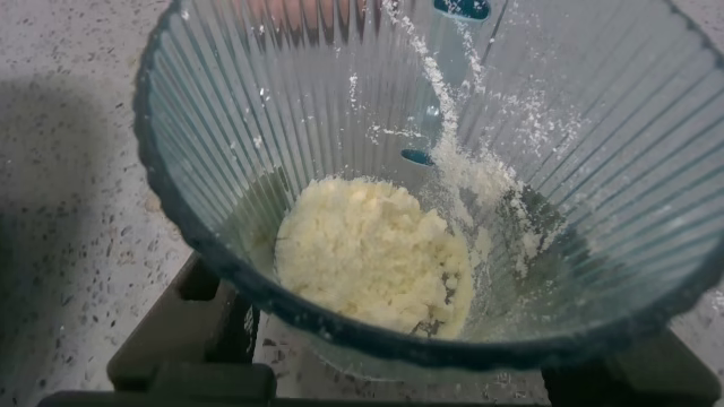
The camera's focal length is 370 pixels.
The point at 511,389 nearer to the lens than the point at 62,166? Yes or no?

yes

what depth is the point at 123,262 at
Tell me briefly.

Looking through the camera, the point at 123,262 is about 6.2 inches away.

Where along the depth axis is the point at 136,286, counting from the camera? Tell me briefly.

The distance from the camera to the point at 136,286 is 6.1 inches.

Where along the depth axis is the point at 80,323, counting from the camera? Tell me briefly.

From the viewpoint of this photo, the point at 80,323 is 5.8 inches away.

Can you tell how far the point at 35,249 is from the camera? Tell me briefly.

In camera coordinates, the point at 35,249 has a depth of 6.3 inches.

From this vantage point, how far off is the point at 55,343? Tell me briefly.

The camera is separated from the point at 55,343 by 5.7 inches.

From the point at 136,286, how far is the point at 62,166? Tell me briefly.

As the crow flies, the point at 136,286 to the point at 62,166 is 3.1 inches.

